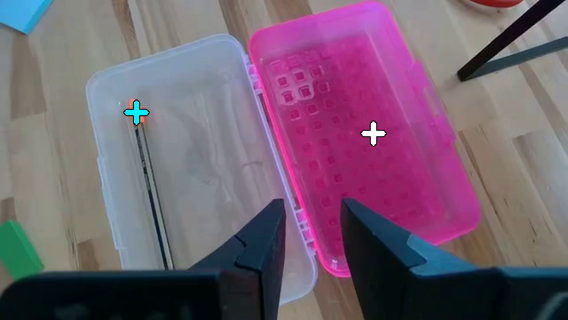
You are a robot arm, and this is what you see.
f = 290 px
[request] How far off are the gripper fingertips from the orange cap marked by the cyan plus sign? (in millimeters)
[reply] 218
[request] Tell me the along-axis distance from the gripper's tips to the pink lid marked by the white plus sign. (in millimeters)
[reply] 162
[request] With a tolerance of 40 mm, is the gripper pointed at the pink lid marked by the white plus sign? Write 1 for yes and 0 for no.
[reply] 0
